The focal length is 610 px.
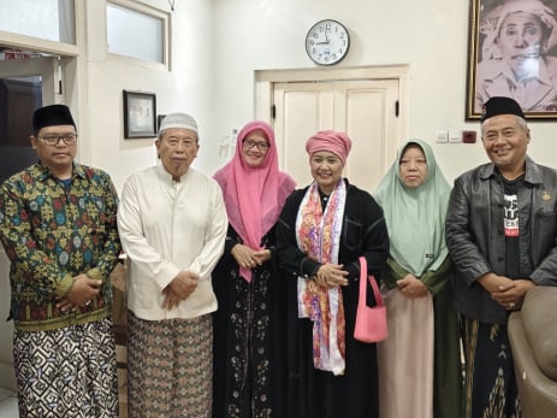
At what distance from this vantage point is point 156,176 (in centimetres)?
243

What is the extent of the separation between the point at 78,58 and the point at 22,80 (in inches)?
13.4

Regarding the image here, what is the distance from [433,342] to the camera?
2437mm

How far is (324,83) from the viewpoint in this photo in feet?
16.1

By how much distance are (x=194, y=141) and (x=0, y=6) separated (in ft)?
4.75

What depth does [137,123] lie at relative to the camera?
4.07 meters

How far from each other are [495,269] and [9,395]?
2752mm

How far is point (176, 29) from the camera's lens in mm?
4574

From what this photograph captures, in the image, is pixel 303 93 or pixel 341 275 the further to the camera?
pixel 303 93

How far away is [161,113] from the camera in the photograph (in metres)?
4.39

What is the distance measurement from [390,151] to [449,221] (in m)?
2.48

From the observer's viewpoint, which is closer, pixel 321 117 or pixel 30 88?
pixel 30 88

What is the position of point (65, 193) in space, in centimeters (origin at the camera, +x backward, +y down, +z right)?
(-224, -6, -79)

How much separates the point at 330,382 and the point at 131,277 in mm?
897

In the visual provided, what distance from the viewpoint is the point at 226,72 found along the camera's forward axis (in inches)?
201

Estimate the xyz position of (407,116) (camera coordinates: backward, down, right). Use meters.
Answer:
(-4.63, -0.71, 0.98)

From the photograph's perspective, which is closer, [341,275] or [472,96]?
[341,275]

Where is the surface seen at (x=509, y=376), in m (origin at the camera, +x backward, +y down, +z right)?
(-2.23, 0.61, 0.84)

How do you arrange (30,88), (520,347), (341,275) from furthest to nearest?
(30,88)
(341,275)
(520,347)

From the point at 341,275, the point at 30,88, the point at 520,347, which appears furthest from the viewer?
the point at 30,88

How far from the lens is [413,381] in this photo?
97.1 inches

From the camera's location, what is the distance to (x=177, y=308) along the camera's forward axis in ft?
7.78

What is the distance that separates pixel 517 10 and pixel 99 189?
3.30 meters
